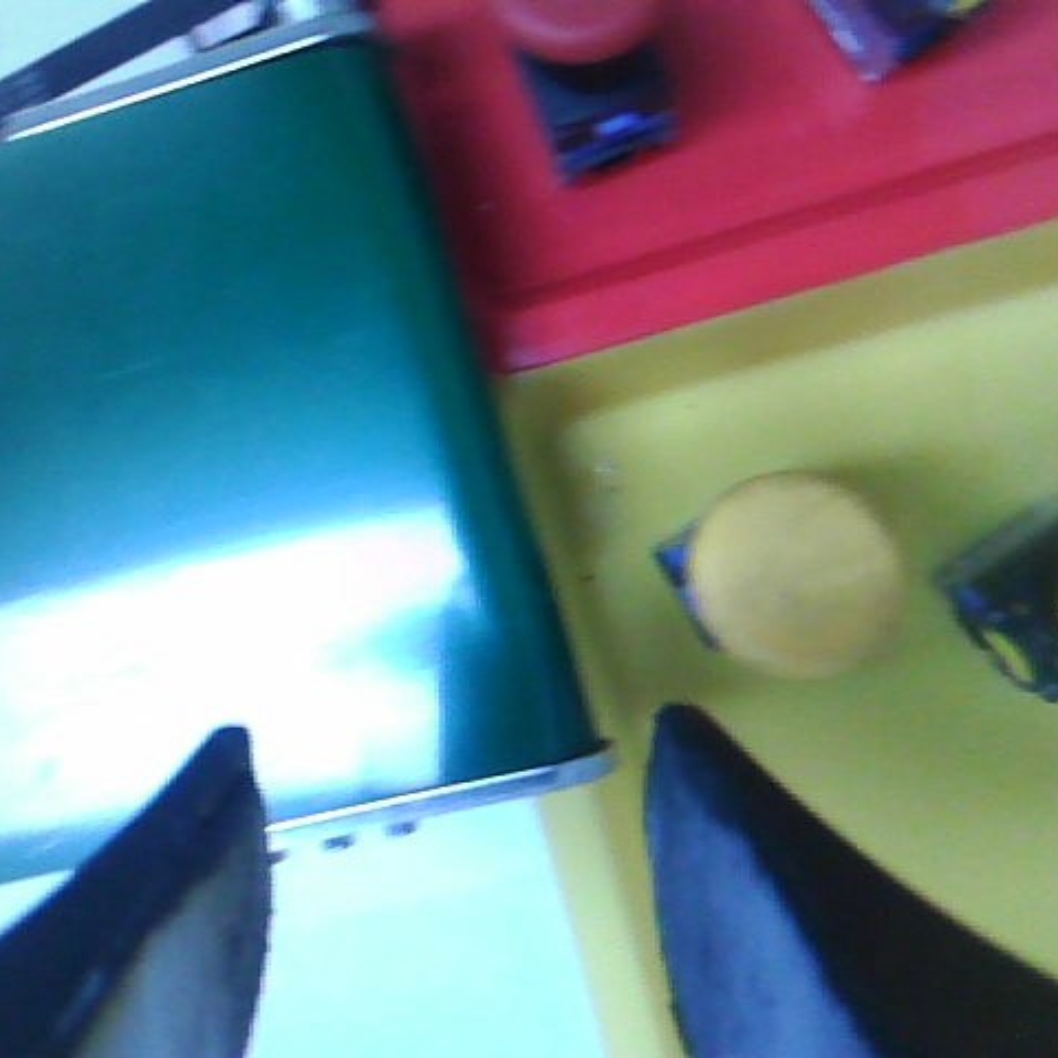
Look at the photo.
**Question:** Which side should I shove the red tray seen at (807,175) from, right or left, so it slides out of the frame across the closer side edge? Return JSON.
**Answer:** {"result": "left"}

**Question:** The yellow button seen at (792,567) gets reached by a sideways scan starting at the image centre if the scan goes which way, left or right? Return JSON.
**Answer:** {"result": "right"}

